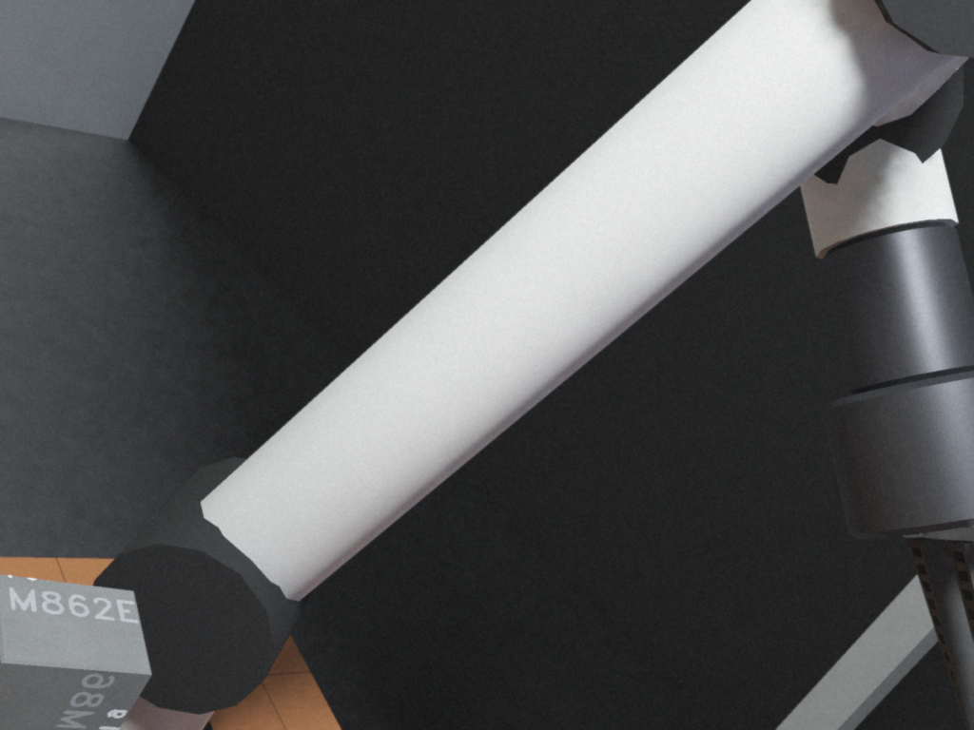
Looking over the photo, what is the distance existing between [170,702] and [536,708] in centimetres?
202.8

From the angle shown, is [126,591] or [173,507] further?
[173,507]

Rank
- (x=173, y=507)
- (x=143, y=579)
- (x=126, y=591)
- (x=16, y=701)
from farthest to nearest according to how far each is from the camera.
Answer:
(x=173, y=507) > (x=143, y=579) > (x=126, y=591) > (x=16, y=701)

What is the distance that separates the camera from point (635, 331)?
280.7cm

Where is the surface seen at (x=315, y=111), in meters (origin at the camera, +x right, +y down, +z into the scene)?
(-0.512, -0.756, 3.326)

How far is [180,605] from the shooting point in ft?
1.39

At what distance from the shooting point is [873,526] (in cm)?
44.0

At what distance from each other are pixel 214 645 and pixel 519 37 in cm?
271.7

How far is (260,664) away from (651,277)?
21.0cm

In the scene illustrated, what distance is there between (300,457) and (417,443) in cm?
4.7

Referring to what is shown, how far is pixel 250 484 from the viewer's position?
0.43 metres

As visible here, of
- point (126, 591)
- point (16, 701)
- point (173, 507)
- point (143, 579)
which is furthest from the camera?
point (173, 507)

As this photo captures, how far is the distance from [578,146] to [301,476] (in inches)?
100.43

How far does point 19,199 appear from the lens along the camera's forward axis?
9.769ft

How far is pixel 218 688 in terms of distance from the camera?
1.425ft

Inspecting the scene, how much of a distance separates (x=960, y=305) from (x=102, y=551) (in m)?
1.85

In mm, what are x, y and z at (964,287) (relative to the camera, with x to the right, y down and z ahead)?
(193, -31, 450)

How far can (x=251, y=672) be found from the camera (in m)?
0.43

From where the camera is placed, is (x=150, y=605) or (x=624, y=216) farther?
(x=150, y=605)

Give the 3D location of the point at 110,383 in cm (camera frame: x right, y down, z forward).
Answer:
(-84.1, 4.1, 249.4)

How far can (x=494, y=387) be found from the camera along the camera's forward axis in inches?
15.45

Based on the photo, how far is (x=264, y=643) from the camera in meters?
0.42

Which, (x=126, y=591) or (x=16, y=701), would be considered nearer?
(x=16, y=701)
